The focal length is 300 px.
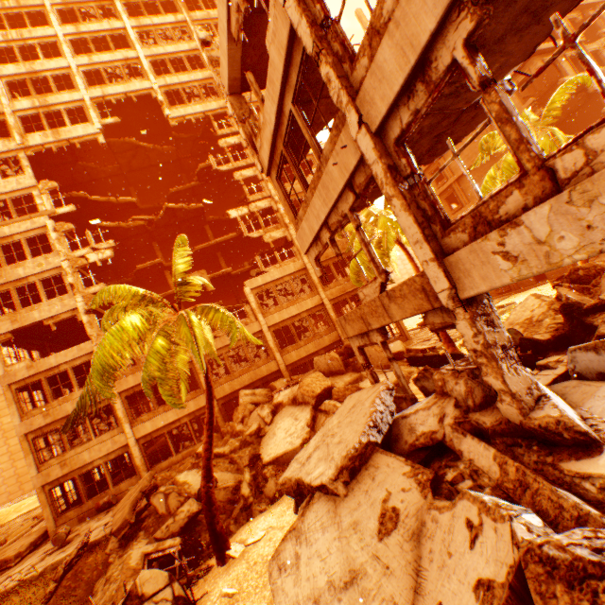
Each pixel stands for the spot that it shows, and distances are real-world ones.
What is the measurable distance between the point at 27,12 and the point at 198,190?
16985 mm

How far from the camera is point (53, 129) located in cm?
2153

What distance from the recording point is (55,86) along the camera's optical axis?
22.4 m

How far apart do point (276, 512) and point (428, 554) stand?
6.60m

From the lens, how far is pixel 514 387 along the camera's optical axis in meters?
4.43

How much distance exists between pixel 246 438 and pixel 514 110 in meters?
14.4

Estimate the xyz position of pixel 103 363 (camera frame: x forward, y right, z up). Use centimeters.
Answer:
(730, -481, -147)

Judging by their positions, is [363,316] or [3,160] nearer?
[363,316]

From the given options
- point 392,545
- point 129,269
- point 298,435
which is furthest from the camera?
point 129,269

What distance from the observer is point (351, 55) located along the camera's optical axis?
4.93m

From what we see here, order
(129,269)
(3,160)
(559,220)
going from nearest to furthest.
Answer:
(559,220) → (3,160) → (129,269)

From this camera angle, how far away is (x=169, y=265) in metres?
27.3

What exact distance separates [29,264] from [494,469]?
1002 inches

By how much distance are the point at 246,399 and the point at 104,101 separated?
24.5 m

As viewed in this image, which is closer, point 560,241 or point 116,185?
point 560,241

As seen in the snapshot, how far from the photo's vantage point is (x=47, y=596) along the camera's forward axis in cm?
996

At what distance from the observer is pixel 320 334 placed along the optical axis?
2228 centimetres

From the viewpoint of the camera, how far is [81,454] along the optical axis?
17422 mm

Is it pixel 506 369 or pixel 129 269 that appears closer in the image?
pixel 506 369

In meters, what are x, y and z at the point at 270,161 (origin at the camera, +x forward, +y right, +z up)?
(9.50, -0.99, 4.44)

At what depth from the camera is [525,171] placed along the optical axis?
332 centimetres

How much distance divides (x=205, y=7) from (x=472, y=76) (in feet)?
123

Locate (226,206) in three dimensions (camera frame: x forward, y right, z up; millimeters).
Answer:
(33875, -8522, 10745)
